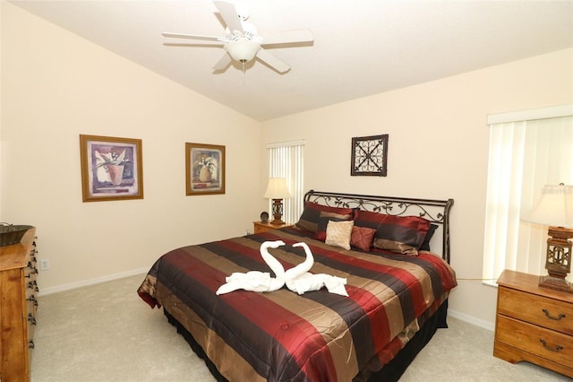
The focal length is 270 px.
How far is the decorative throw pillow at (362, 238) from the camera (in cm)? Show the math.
Endpoints: (364, 227), (359, 250)
True size ≈ 24.2 cm
Size in pixels = √((364 − 359)² + (250 − 227)²) = 24 px
Distance from the camera = focal length × true size ÷ size in pixels = 270 × 24.2 ÷ 24 = 272.2 cm
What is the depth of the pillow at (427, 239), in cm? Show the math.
Endpoints: (435, 224), (424, 250)
True size ≈ 28.5 cm
Size in pixels = √((435 − 424)² + (250 − 224)²) = 28 px
Distance from the camera = focal length × true size ÷ size in pixels = 270 × 28.5 ÷ 28 = 274.8 cm
